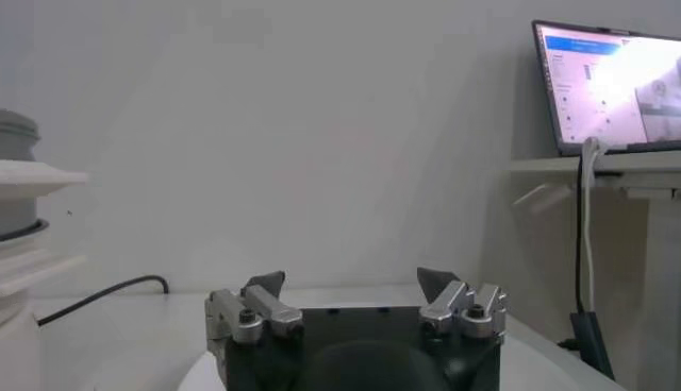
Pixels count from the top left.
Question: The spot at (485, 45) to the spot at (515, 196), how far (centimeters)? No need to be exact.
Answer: A straight line from the spot at (485, 45) to the spot at (515, 196) would be 29 centimeters long.

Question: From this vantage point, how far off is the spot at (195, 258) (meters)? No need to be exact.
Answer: The range from the camera to the spot at (195, 258) is 0.57 meters.

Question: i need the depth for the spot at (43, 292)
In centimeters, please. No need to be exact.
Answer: The z-distance from the camera to the spot at (43, 292) is 54 centimeters.

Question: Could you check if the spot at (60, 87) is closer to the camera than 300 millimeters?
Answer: no

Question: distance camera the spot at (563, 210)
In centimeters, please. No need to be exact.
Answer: From the viewpoint of this photo, the spot at (563, 210) is 71 centimeters away.

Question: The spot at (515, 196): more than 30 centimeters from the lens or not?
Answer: yes

